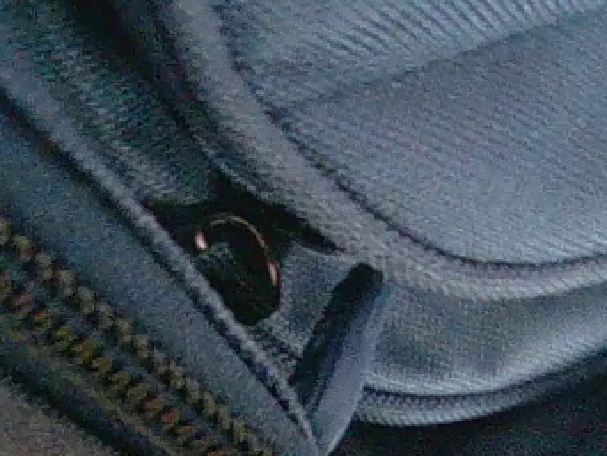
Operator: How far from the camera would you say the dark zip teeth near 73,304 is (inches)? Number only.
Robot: 2.5
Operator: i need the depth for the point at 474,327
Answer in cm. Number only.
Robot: 13.5
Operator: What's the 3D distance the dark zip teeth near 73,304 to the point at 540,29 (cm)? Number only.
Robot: 8.1
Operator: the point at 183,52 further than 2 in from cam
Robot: Yes.
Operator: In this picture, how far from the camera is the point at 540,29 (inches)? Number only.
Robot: 4.2
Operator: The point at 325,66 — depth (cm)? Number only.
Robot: 9.5
